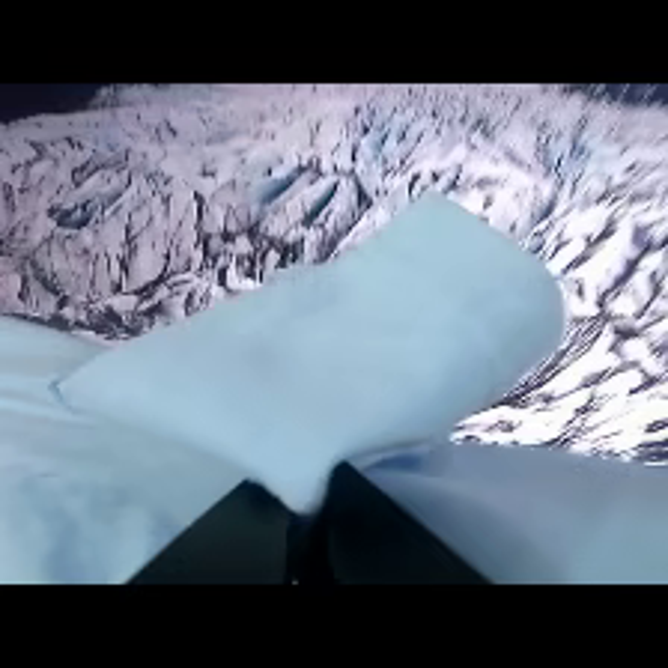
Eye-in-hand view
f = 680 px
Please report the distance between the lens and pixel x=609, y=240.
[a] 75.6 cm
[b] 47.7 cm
b
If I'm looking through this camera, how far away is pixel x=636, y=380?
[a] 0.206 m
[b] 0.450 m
b
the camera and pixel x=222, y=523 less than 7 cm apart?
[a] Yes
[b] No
b
